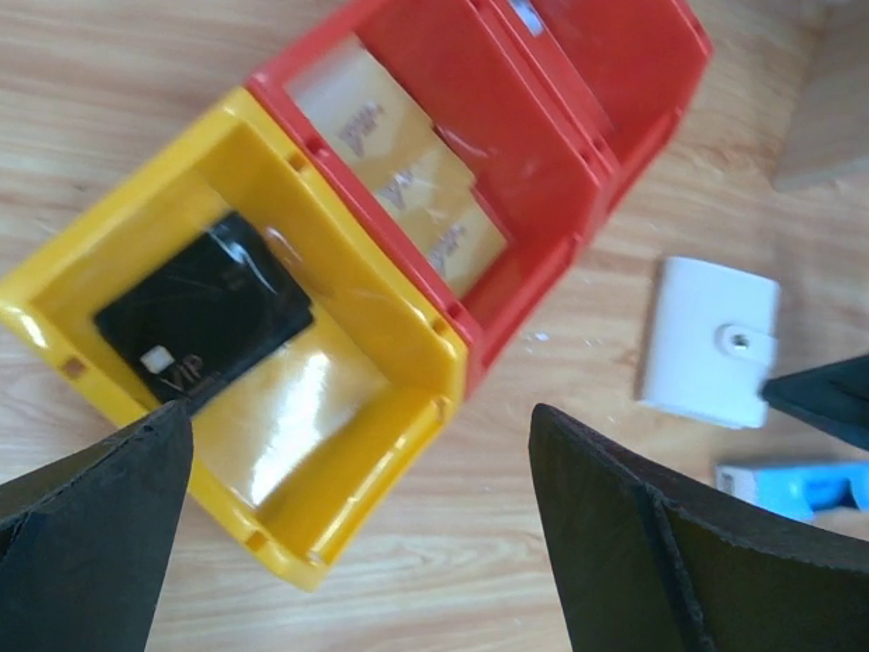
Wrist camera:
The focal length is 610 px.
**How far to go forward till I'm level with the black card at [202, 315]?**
10.8 centimeters

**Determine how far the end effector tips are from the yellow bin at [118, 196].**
12.1 centimeters

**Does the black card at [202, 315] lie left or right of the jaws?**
Left

